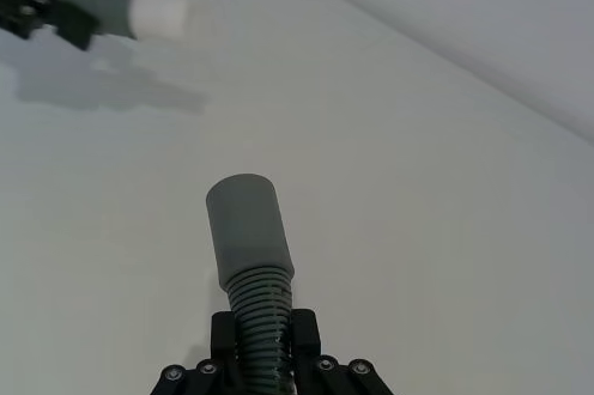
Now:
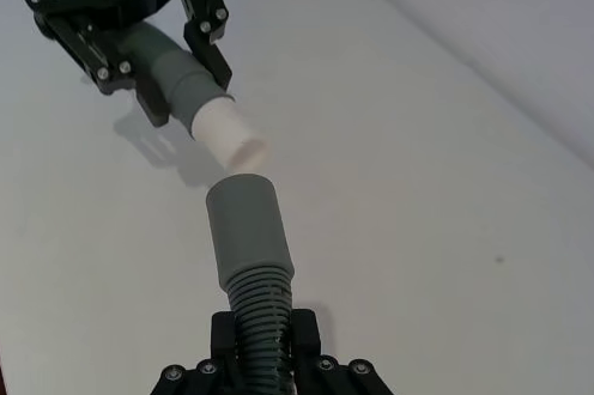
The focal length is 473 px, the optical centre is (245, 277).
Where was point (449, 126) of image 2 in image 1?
[267, 33]
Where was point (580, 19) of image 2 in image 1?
out of view
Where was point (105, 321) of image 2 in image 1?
out of view
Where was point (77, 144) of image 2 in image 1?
out of view
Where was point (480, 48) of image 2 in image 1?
out of view
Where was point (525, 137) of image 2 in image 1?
[343, 28]
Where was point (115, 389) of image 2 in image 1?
out of view
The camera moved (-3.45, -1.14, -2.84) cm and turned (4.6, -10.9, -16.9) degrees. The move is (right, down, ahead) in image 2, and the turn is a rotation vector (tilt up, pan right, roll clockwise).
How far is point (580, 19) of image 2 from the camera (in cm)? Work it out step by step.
Match in image 1: out of view, so can't triangulate
Depth ≈ 38.4 cm
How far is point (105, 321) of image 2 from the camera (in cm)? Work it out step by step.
Match in image 1: out of view, so can't triangulate
Depth ≈ 27.7 cm
